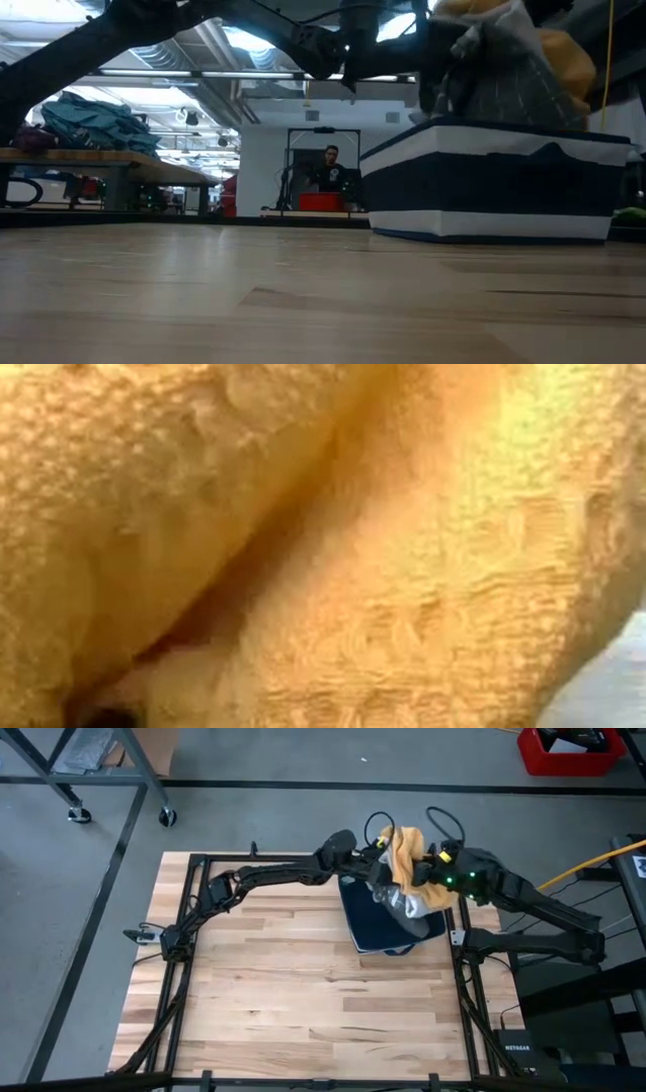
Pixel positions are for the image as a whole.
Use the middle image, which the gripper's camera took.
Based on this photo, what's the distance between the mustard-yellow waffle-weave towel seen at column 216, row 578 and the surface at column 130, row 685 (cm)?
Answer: 1.7 cm
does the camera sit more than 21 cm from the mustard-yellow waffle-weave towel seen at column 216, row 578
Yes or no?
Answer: no
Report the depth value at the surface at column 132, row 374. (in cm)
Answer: 7.6 cm
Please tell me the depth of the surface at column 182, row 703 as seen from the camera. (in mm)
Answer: 86 mm
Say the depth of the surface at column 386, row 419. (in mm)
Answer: 96 mm
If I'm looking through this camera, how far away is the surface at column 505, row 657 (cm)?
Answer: 8.0 cm
